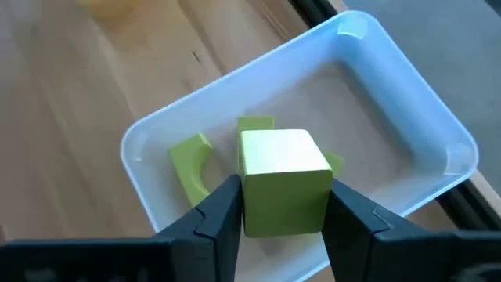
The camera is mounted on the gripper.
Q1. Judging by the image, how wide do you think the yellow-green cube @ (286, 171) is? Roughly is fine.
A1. 3 cm.

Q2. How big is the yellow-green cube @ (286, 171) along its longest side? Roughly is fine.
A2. 4 cm.

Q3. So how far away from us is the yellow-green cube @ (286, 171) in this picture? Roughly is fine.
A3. 8 cm.

